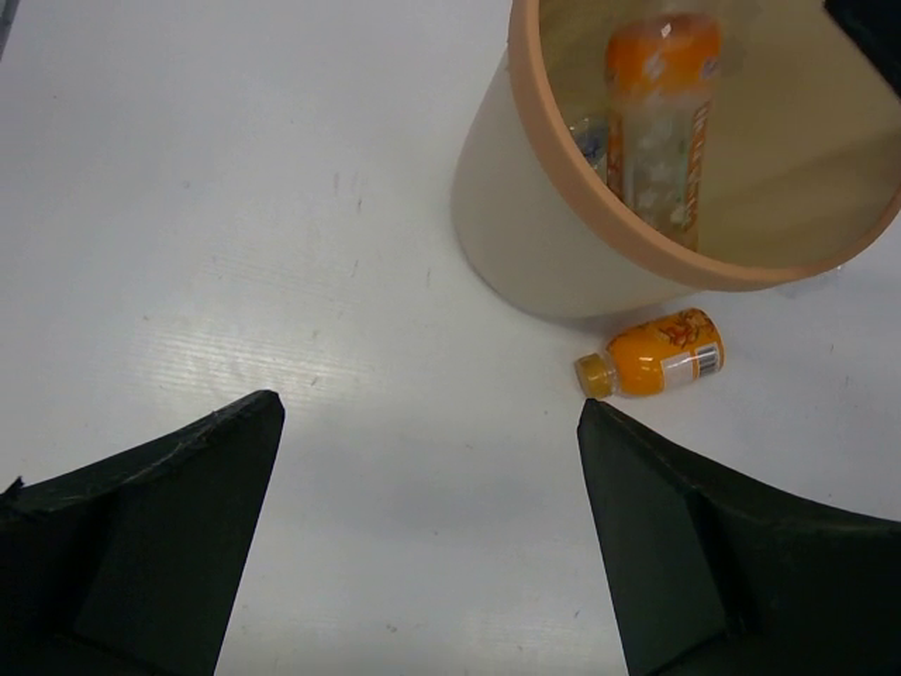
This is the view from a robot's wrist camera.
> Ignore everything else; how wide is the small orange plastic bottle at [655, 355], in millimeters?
58mm.
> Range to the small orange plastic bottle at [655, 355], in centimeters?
45.6cm.
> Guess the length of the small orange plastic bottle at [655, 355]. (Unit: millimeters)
123mm.
